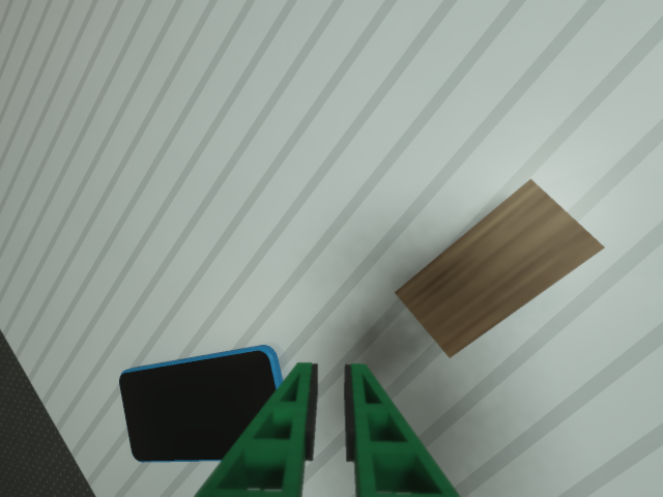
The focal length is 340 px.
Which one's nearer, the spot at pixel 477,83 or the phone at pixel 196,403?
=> Comparing the spot at pixel 477,83 with the phone at pixel 196,403, the nearer to the camera is the spot at pixel 477,83.
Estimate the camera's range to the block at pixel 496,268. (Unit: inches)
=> The block at pixel 496,268 lies at roughly 5.1in from the camera.
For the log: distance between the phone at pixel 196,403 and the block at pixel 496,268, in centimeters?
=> Measured in 3D, the distance from the phone at pixel 196,403 to the block at pixel 496,268 is 21.9cm.
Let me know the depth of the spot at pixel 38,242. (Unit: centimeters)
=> Along the camera's viewing axis, the spot at pixel 38,242 is 32.8cm out.
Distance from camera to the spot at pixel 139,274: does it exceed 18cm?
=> yes
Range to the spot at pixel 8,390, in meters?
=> Measured from the camera, the spot at pixel 8,390 is 1.444m away.
